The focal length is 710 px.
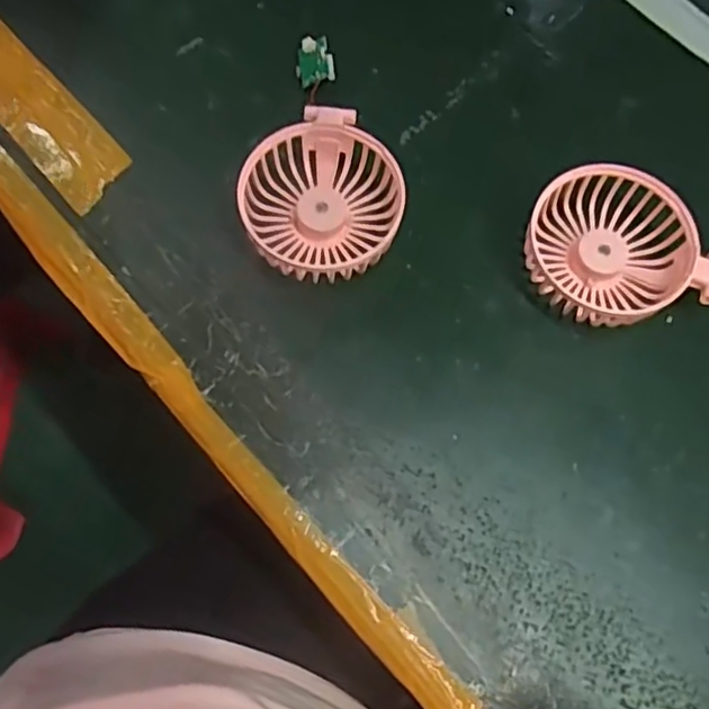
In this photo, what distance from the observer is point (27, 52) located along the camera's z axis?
1.462ft

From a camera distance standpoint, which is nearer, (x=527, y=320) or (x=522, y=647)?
(x=522, y=647)

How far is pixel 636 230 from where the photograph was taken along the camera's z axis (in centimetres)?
40.4

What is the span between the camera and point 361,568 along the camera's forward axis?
0.36 meters

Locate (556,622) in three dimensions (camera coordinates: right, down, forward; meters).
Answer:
(0.100, 0.132, 0.352)

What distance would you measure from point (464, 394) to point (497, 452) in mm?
36

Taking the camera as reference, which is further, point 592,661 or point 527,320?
point 527,320

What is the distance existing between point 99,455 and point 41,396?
0.468ft

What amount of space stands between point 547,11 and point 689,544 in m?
0.34

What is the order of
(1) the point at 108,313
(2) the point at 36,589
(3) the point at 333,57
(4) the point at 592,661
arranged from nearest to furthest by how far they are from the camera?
(4) the point at 592,661, (1) the point at 108,313, (3) the point at 333,57, (2) the point at 36,589

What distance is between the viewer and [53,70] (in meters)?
0.44

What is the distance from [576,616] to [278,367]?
0.648 feet

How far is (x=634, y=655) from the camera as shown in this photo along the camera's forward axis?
1.139 feet

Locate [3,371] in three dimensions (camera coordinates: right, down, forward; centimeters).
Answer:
(-47.3, 2.4, 96.5)

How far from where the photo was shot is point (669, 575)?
1.176ft

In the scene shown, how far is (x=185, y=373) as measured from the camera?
383 mm

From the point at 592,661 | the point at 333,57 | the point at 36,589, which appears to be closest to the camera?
the point at 592,661

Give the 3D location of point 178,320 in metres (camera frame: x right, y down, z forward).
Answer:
(-0.097, -0.019, 0.392)

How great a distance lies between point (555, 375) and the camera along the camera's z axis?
39.1 cm

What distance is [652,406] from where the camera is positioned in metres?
0.39

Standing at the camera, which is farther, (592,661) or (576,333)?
(576,333)

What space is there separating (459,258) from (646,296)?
0.10 meters

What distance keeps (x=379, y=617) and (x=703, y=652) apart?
0.16 metres
